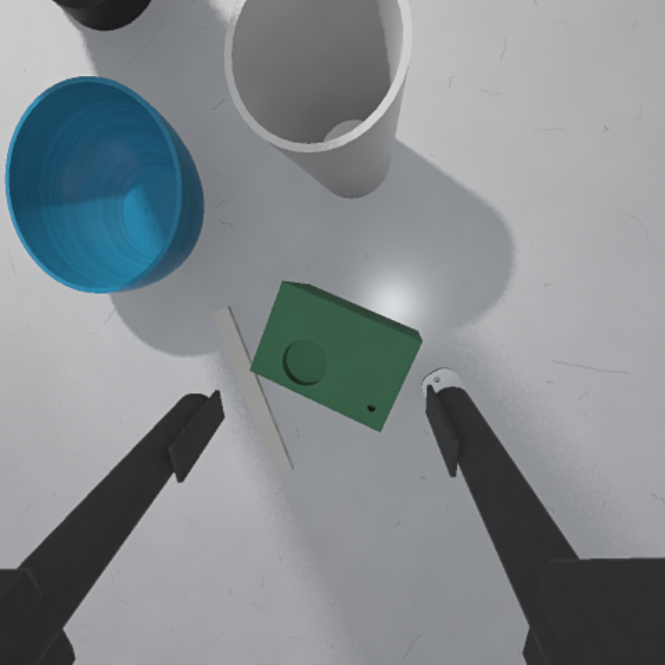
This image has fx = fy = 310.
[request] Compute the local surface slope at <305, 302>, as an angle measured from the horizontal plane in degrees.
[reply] 0
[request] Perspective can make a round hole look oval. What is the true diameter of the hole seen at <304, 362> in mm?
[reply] 25
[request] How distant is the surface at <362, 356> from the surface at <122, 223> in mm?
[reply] 205
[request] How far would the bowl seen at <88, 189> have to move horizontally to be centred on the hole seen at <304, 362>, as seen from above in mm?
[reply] 154
